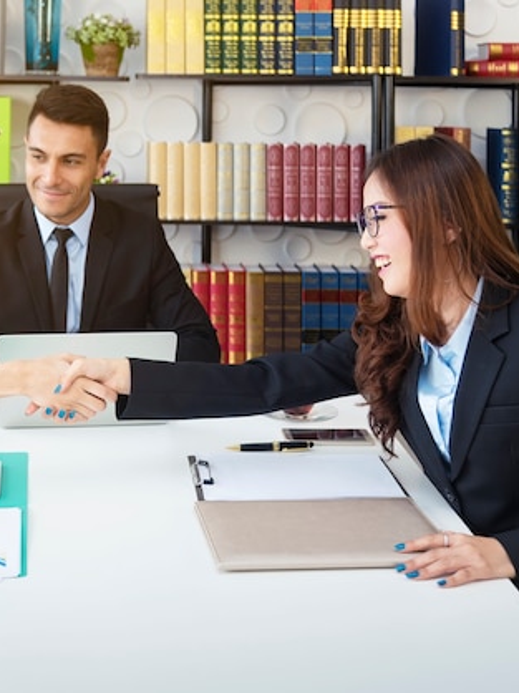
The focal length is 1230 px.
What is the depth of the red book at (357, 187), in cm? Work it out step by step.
Edges: (358, 144), (355, 221)
True size ~ 23.8 cm
Apparent size = sqrt((358 - 355)**2 + (221 - 144)**2) = 77 px
Depth = focal length * true size / apparent size = 1230 * 23.8 / 77 = 380.2 cm
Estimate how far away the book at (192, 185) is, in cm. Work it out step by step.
Edges: (192, 141), (192, 220)
True size ~ 24.0 cm
Apparent size = 220 - 141 = 79 px
Depth = focal length * true size / apparent size = 1230 * 24.0 / 79 = 373.7 cm
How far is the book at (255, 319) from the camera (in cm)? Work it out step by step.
Edges: (255, 267), (255, 357)
True size ~ 27.6 cm
Apparent size = 357 - 267 = 90 px
Depth = focal length * true size / apparent size = 1230 * 27.6 / 90 = 377.2 cm
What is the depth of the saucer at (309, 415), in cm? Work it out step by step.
Edges: (267, 415), (337, 412)
True size ~ 13.3 cm
Apparent size = sqrt((337 - 267)**2 + (415 - 412)**2) = 70 px
Depth = focal length * true size / apparent size = 1230 * 13.3 / 70 = 233.7 cm
